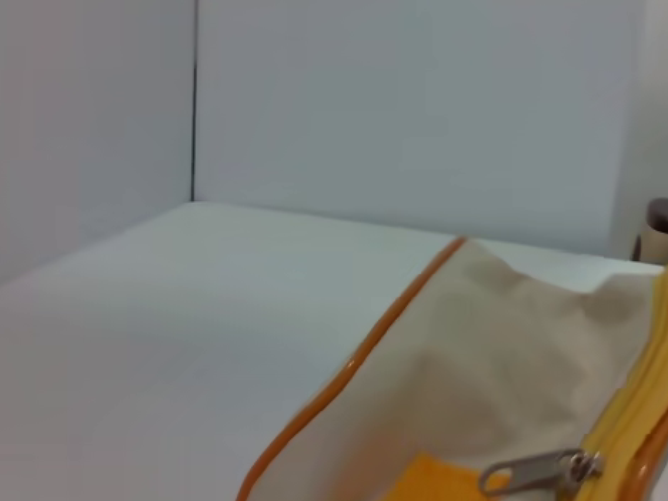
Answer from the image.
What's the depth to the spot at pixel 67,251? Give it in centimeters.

It's about 69.0 centimeters away.

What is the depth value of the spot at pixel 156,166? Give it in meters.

Maybe 0.820 meters.

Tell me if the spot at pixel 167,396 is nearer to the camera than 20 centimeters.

No

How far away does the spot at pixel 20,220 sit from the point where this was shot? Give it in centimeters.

Maybe 62.4 centimeters.

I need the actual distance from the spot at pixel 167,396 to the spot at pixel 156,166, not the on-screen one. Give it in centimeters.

The distance is about 39.2 centimeters.

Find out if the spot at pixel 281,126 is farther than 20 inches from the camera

Yes

